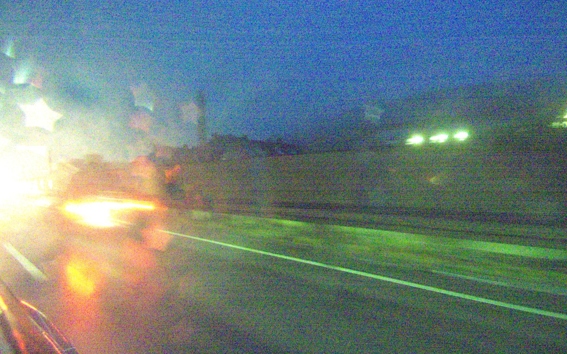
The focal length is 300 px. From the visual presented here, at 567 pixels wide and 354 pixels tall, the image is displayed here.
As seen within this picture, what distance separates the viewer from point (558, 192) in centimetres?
482

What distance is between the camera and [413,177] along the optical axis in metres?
6.25

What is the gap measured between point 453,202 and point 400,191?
102 cm

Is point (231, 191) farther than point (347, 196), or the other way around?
point (231, 191)

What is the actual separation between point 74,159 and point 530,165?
24.3 m

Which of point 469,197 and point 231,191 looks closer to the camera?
point 469,197

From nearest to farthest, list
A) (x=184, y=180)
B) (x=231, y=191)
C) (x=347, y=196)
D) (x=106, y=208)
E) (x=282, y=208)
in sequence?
(x=106, y=208) < (x=347, y=196) < (x=282, y=208) < (x=231, y=191) < (x=184, y=180)

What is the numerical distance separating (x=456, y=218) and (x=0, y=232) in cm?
1265

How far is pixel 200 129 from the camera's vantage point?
19.3m

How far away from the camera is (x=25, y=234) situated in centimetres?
841

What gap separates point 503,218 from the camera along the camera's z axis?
17.3ft

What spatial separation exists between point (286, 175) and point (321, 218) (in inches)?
86.8

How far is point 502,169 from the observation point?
17.3 feet

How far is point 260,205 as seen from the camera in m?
9.22

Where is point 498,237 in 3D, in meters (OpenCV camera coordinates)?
(3.21, 0.88, 4.48)

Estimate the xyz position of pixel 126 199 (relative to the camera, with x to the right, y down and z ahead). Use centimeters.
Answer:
(-352, 50, 660)

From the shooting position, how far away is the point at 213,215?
10.6 m

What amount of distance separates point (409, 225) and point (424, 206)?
0.97m

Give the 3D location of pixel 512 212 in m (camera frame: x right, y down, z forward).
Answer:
(3.96, 0.59, 5.19)

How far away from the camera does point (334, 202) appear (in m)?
7.45

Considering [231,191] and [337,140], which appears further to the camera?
[231,191]

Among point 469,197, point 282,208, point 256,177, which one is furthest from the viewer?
point 256,177

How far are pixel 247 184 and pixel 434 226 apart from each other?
19.2 feet
